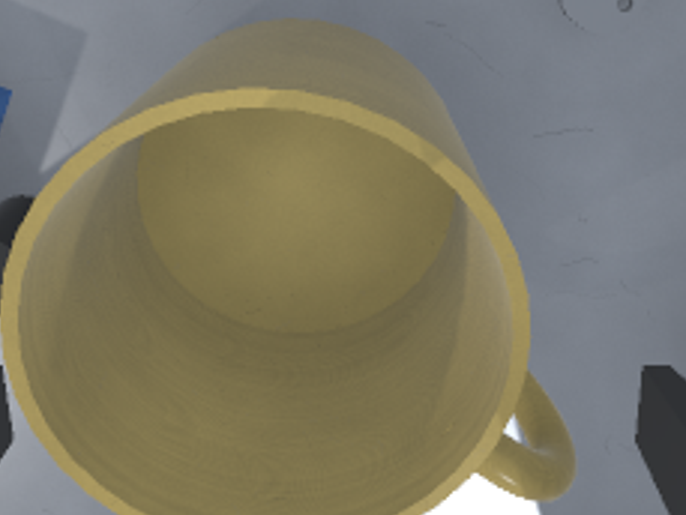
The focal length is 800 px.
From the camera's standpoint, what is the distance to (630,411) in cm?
24.3

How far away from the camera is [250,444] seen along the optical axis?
18.2 centimetres

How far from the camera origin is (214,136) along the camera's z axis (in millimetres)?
204

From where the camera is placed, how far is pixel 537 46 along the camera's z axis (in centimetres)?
19.8

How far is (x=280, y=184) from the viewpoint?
21.0 centimetres

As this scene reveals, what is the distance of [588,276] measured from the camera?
0.737 feet

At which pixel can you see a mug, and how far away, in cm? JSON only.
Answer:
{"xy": [277, 303], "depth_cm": 22.4}
